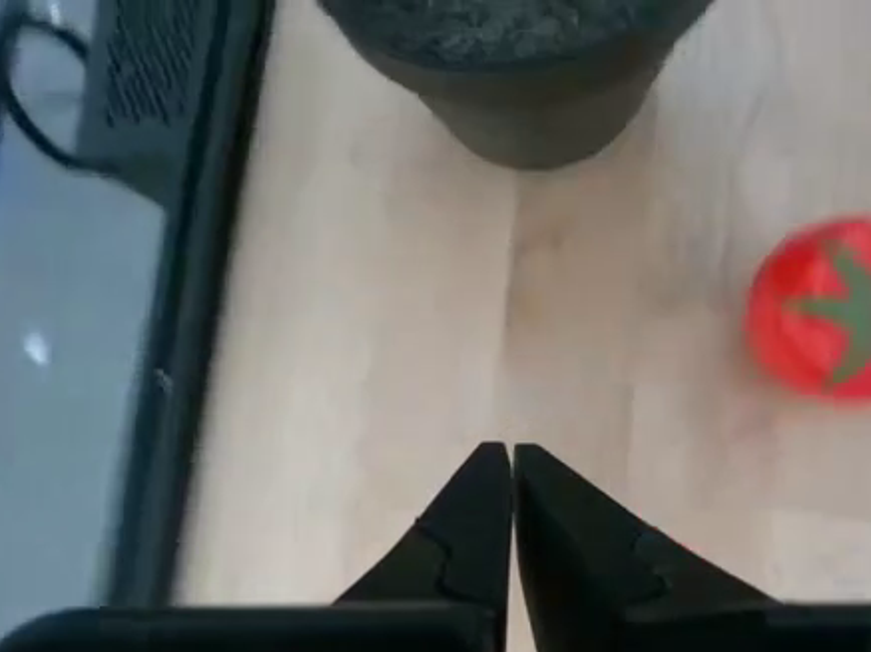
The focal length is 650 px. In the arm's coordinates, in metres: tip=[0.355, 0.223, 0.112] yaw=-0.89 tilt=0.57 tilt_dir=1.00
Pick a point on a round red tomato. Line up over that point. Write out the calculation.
Round red tomato: pixel (856, 302)
Spot straight below the gripper: (553, 484)
Offset right in the picture ~ 0.083 m
Offset up in the picture ~ 0.046 m
Picture right, in the arm's axes = (cos(yaw), sin(yaw)) = (cos(-0.89), sin(-0.89)) = (0.629, -0.777)
Picture up, in the arm's axes = (-sin(yaw), cos(yaw)) = (0.777, 0.629)
Move = offset right * picture right + offset up * picture up = 0.083 * (0.629, -0.777) + 0.046 * (0.777, 0.629) = (0.088, -0.036) m
Goal = tip + move = (0.355, 0.223) + (0.088, -0.036) = (0.443, 0.187) m
Length of the move = sqrt(0.088**2 + (-0.036)**2) = 0.095 m
Lined up already (within 0.02 m)? 0.095 >= 0.02, so no
